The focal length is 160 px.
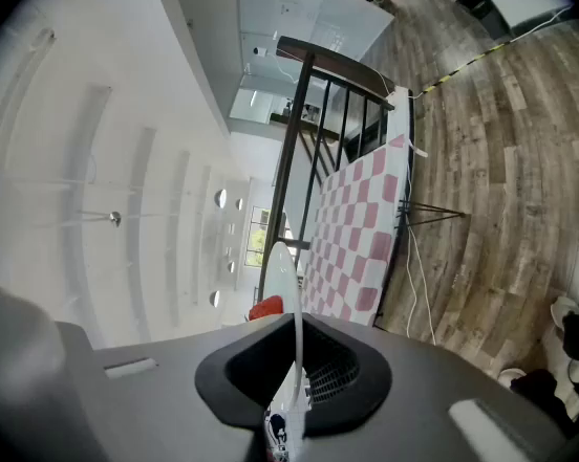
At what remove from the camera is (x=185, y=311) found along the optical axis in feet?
14.700

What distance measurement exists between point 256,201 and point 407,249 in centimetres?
554.7

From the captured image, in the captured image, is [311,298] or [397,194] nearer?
[397,194]

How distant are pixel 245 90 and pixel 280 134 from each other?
64.23 inches

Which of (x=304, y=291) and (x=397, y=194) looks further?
(x=304, y=291)

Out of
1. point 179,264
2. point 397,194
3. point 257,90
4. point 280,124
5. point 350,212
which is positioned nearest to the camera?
point 397,194

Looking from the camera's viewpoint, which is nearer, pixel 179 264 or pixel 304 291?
pixel 304 291

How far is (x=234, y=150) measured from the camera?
380.8 centimetres

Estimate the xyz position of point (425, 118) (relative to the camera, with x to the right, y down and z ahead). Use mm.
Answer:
(1087, -926, 871)

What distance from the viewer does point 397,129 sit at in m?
1.093

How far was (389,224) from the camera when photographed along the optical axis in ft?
1.368

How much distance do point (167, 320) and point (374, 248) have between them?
5586 millimetres

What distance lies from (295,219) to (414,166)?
174.4 centimetres

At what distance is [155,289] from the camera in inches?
126.78

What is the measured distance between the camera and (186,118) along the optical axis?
2086 millimetres

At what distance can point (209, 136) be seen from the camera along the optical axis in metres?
2.774

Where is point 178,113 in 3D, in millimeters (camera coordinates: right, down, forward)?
(-1777, -1863, 1911)

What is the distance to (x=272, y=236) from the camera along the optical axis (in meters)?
1.031

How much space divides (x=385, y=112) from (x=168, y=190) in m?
4.482

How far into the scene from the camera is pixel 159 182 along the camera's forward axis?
298.5cm

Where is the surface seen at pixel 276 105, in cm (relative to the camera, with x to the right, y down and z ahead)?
(-36.2, -315.3, 337.6)

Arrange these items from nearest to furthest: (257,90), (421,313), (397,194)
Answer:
(397,194) < (421,313) < (257,90)

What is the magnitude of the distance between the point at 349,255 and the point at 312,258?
0.404 meters
